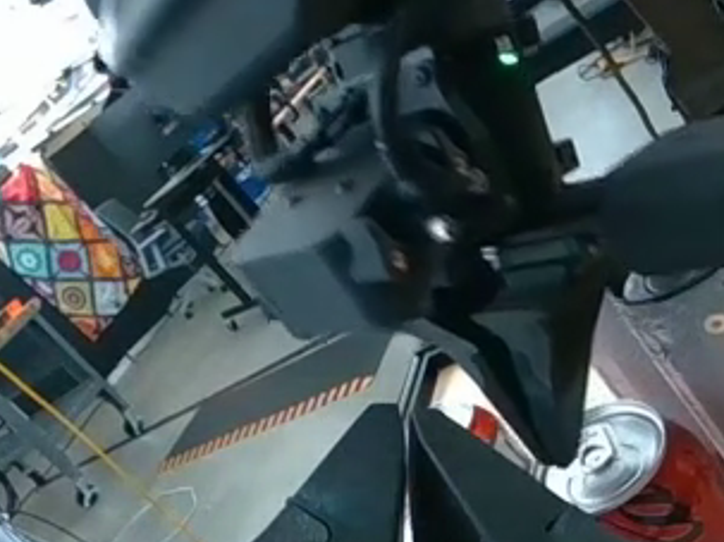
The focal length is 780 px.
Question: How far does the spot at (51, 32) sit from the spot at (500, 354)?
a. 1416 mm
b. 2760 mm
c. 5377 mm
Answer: c

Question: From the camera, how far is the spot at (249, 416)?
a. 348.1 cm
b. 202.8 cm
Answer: a

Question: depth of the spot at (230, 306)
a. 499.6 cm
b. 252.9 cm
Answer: a

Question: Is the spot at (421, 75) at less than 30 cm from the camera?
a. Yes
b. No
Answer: a

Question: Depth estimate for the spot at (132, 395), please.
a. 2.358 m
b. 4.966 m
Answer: b

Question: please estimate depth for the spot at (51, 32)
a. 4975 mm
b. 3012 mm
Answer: a

